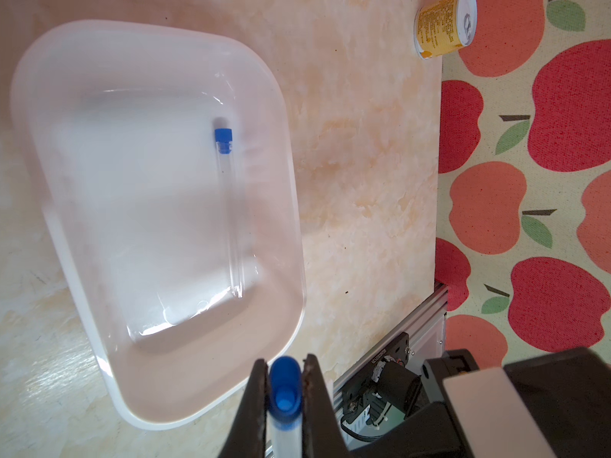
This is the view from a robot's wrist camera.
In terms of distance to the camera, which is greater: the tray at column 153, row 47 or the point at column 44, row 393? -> point at column 44, row 393
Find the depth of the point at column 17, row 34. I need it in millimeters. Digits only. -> 136
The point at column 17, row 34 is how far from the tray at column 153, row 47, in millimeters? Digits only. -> 87
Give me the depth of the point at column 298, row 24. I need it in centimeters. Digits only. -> 28.0
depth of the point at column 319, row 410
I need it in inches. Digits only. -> 2.8
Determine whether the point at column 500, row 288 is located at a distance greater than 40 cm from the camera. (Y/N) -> Y.
